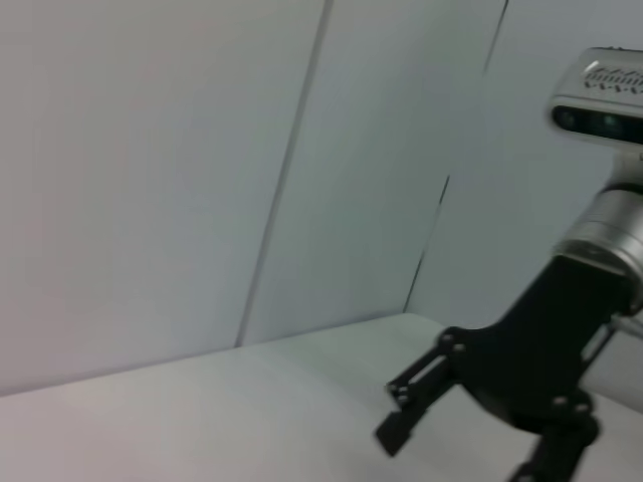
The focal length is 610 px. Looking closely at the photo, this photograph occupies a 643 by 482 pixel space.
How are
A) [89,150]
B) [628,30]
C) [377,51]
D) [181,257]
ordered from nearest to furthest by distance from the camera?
[89,150] → [181,257] → [377,51] → [628,30]

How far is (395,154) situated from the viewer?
0.767 m

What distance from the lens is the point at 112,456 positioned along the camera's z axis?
405mm

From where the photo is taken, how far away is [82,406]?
0.453 meters

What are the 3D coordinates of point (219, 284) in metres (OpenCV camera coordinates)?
(-0.091, 0.039, 0.582)

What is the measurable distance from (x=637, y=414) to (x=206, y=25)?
696mm

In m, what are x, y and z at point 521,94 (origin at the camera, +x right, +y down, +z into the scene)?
(0.290, -0.209, 0.865)

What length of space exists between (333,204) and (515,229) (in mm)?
326

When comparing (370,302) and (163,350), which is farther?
(370,302)

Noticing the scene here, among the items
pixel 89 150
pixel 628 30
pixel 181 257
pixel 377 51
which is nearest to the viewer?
pixel 89 150

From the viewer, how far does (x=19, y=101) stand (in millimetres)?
376

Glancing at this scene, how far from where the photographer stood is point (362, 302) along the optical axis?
0.838m

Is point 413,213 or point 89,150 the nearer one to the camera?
point 89,150

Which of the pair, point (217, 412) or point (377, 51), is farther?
point (377, 51)

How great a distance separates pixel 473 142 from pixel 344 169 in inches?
12.07

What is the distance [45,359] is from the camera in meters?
0.457

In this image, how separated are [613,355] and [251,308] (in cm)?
49.9

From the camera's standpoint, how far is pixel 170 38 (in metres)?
0.445

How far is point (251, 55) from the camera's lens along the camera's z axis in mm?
513

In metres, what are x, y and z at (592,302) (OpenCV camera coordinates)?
(0.148, 0.032, 0.331)

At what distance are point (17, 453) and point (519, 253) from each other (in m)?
0.695

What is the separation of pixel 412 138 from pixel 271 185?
0.270m

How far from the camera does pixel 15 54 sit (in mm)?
364
